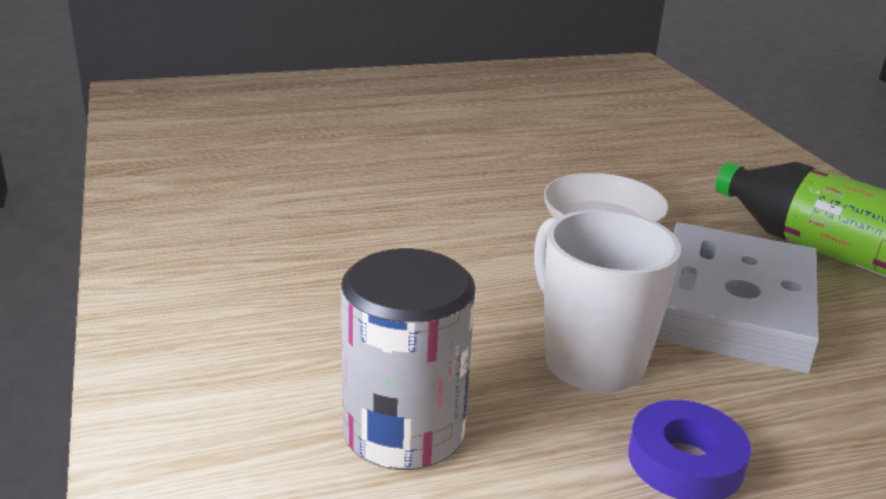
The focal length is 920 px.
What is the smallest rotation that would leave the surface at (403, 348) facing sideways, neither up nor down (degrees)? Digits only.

0

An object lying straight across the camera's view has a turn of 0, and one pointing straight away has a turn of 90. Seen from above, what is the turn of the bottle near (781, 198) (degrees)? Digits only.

43

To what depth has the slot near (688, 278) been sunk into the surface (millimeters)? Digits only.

5

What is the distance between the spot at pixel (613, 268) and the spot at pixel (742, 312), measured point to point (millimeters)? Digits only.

96

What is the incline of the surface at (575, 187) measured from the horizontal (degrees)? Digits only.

60

